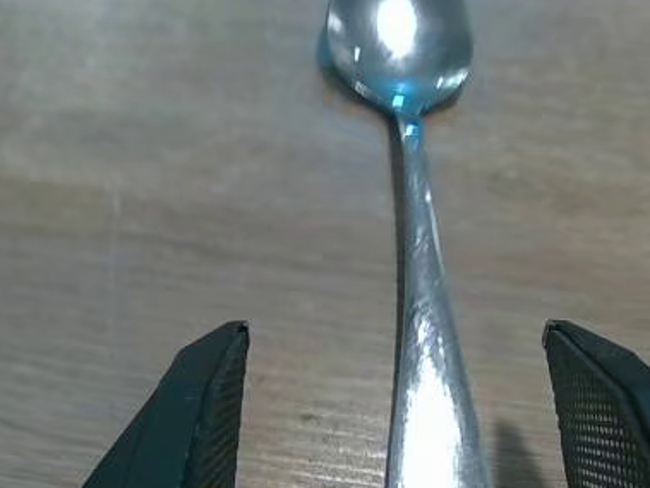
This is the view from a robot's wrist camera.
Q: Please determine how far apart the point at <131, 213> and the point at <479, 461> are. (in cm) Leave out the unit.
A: 8.0
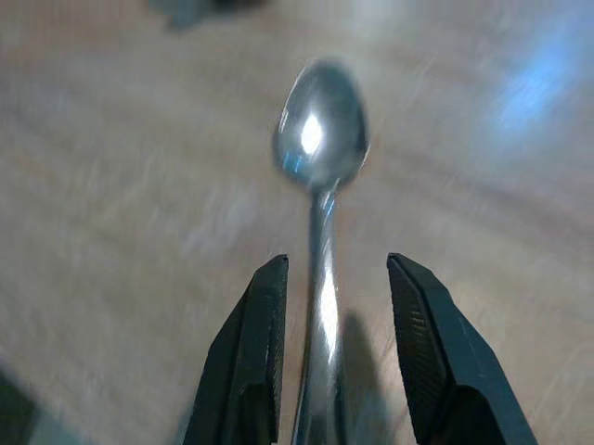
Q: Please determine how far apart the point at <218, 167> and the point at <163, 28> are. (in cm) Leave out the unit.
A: 10.5
